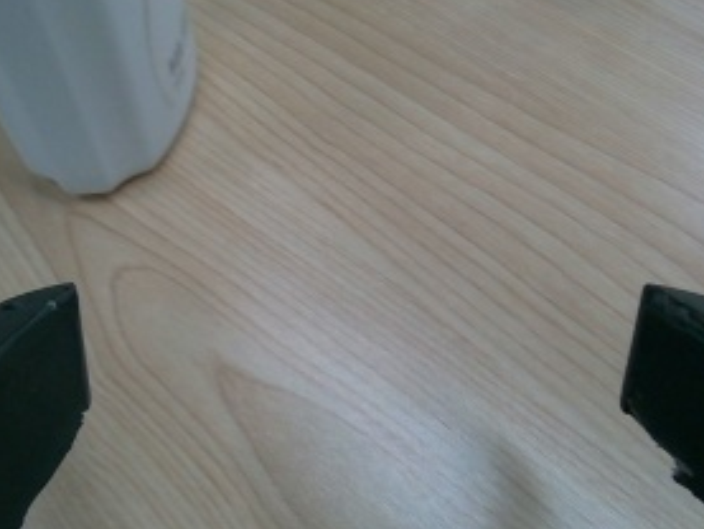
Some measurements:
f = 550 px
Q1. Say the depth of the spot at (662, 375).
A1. Roughly 8.2 cm.

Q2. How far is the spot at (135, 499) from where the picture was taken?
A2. I'd estimate 11.9 cm.

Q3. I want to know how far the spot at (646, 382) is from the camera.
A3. Depth: 8.4 cm.

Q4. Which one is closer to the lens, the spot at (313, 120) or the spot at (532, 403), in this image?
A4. The closer one is the spot at (532, 403).

